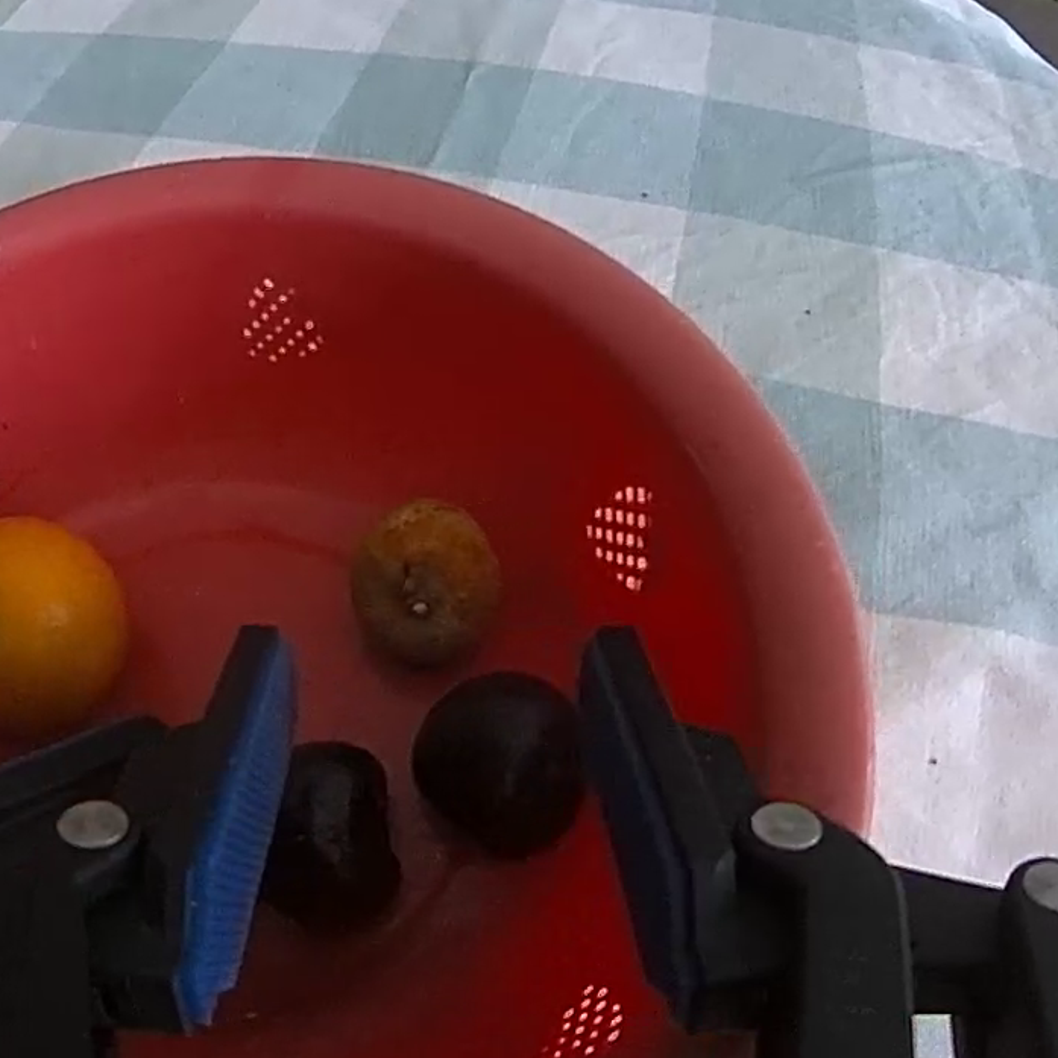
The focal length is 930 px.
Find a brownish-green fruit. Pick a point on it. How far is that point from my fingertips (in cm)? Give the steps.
Where the fingertips would meet: at (441, 673), depth ≈ 12.9 cm
Brownish-green fruit: at (425, 580), depth ≈ 15.5 cm
Forward = object depth - fingertip depth = 15.5 - 12.9 = 2.6 cm
Right of the fingertips ≈ -0.2 cm
Down from the fingertips ≈ -0.9 cm
Straight-line distance = √(forward² + right² + down²) = √(2.6² + (-0.2)² + (-0.9)²) = 2.8 cm
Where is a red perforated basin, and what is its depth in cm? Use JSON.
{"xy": [808, 516], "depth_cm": 12.0}
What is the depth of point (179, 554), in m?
0.184
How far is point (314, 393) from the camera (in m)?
0.186
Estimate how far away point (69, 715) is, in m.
0.152
